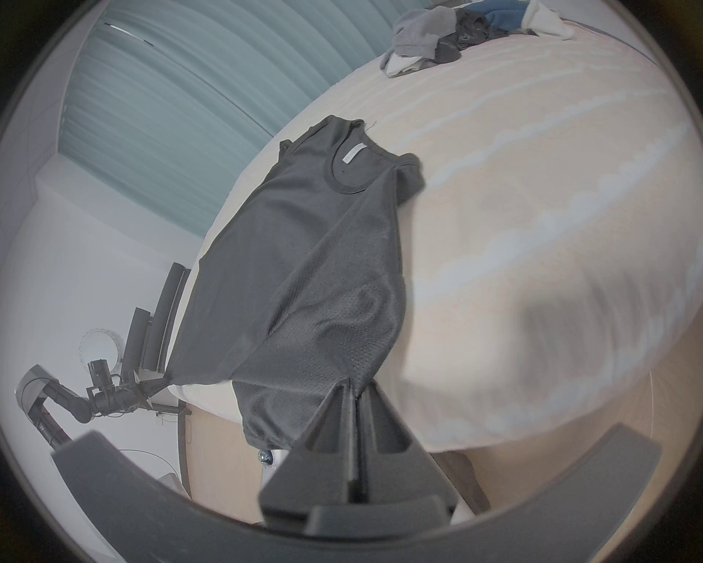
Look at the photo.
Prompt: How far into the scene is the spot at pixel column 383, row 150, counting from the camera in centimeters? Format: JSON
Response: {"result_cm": 17.0}

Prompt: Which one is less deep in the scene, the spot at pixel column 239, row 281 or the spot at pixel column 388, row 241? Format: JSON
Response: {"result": "spot at pixel column 388, row 241"}

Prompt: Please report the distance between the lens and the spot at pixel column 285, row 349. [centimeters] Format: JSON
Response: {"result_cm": 12.8}

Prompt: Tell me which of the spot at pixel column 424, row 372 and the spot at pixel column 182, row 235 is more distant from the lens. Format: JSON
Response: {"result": "spot at pixel column 182, row 235"}

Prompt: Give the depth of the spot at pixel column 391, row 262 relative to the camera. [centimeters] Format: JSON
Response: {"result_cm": 10.7}

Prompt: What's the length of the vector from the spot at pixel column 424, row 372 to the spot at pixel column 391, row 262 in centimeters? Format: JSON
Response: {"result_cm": 6.1}

